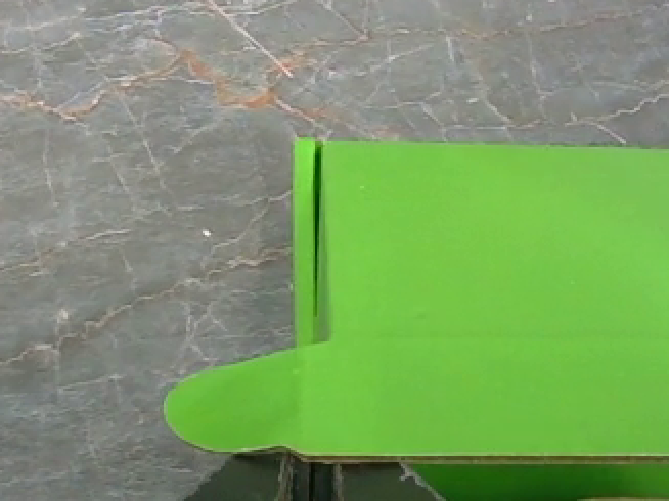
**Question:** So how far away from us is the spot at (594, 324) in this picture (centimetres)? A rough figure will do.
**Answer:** Its depth is about 12 cm.

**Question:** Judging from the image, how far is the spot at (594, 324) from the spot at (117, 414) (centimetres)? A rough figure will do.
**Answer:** About 10 cm apart.

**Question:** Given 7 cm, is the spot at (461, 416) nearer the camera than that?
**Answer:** Nope

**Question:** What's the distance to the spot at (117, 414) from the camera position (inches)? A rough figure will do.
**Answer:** Somewhere near 7 in.

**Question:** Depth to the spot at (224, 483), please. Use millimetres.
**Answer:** Its depth is about 95 mm.

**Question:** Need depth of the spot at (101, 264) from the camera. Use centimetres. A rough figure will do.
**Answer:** Roughly 19 cm.

